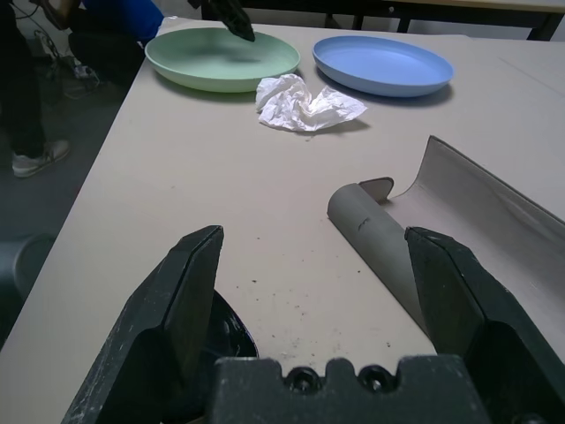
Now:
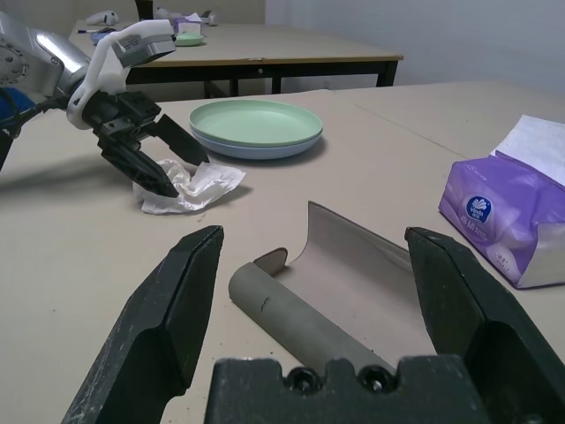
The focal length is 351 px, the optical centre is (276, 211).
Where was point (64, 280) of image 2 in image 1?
[184, 166]
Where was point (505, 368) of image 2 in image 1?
on the gripper
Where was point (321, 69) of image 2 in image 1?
[462, 15]
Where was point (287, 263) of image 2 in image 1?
[390, 197]
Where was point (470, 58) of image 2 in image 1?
out of view
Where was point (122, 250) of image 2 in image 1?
[235, 152]
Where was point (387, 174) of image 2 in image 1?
[519, 135]
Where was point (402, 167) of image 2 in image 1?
[540, 131]
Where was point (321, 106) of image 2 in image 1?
[456, 53]
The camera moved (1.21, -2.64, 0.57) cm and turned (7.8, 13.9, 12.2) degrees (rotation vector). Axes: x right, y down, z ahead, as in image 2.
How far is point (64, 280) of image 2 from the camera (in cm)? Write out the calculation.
Same point in image 1: (184, 166)
Lens distortion: small
Corrected for the turn = (184, 166) rotated by (-7.8, -13.9, -12.2) degrees = (83, 244)
Shift in y = 244 - 280 = -36 px
Pixels from centre = 244 - 211 = 33 px
Depth = (focal length × move down - pixels from centre × move ahead) / shift = (351 × (-2.64) - 33 × 0.57) / (-36) = (-926.64 - 18.81) / (-36) = -945.45 / (-36) = 26.3 cm
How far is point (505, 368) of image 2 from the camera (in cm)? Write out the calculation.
Same point in image 1: it moves with the camera, so can't triangulate
Depth ≈ 7.5 cm
